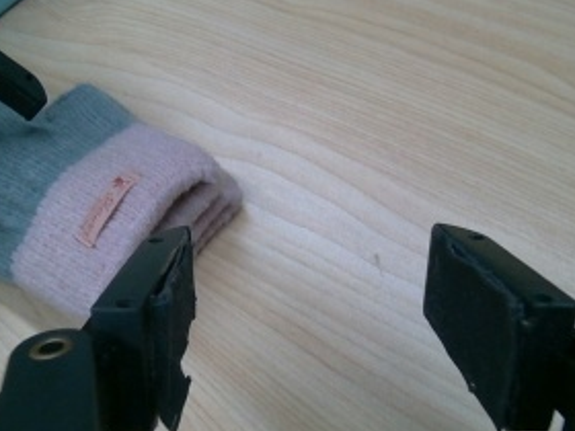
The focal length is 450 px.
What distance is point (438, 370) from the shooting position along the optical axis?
0.162m

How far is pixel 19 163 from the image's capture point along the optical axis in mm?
193

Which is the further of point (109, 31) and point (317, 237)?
point (109, 31)

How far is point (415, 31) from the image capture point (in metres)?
0.249

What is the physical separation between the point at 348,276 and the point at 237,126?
97 millimetres

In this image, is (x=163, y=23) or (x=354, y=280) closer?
(x=354, y=280)

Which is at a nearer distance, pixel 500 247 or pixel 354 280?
pixel 500 247

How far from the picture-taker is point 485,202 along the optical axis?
19.4cm

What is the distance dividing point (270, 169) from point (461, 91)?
0.103 m

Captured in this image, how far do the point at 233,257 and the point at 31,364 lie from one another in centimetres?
13.1

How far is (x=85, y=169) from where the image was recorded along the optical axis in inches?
6.90

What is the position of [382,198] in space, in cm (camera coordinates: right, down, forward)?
(4.2, -0.8, 19.9)

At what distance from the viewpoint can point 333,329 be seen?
172 mm

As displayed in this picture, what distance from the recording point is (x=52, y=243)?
6.39 inches

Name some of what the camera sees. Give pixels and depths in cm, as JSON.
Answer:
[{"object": "cuff", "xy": [118, 226], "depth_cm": 15.8}]

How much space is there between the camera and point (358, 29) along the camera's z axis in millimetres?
254

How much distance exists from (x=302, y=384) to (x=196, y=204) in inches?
3.15

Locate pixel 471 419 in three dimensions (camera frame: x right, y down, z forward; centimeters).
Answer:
(6.3, 7.0, 15.3)
